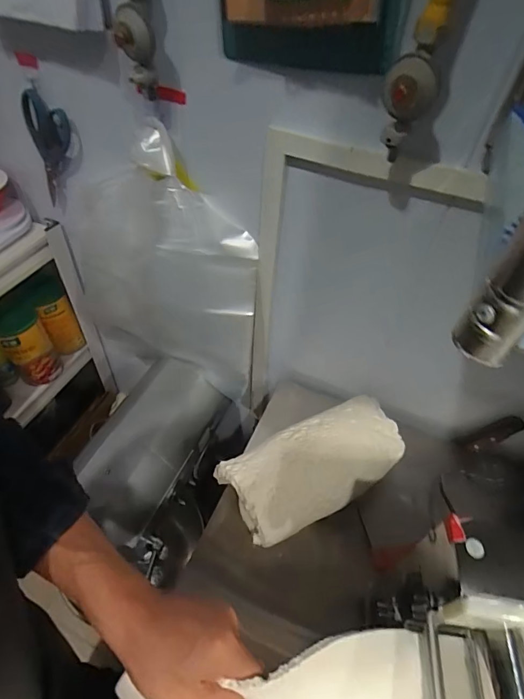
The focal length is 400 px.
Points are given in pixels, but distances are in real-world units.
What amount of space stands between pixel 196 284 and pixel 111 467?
15.04 inches

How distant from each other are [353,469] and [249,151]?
0.547 meters

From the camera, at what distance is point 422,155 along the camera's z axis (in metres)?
0.490

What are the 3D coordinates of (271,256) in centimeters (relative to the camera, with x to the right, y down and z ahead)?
(1.7, -16.2, 69.1)

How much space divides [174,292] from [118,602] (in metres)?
0.499

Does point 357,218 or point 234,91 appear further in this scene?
point 357,218

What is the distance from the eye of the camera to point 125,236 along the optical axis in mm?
717

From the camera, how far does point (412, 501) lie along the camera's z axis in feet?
2.444

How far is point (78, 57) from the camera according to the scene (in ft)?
2.036

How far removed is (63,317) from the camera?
1.027m

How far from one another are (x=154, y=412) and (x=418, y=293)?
23.06 inches

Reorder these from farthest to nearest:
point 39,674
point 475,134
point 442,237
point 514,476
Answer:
point 514,476 > point 442,237 > point 475,134 > point 39,674

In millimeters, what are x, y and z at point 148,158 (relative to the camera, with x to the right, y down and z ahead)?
(-180, -304, 631)

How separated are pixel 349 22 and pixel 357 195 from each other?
0.661ft

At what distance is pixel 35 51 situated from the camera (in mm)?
663

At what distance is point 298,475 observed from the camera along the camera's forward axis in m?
0.626

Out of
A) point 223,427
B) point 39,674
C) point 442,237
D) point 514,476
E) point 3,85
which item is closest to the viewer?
point 39,674

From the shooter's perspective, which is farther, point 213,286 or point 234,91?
point 213,286

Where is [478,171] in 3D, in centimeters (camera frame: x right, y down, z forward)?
(25.6, -21.0, 47.0)

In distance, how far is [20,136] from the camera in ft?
2.443

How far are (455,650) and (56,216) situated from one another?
3.238 ft

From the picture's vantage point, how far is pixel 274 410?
91.4 centimetres

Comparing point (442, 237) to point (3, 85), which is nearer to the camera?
point (442, 237)
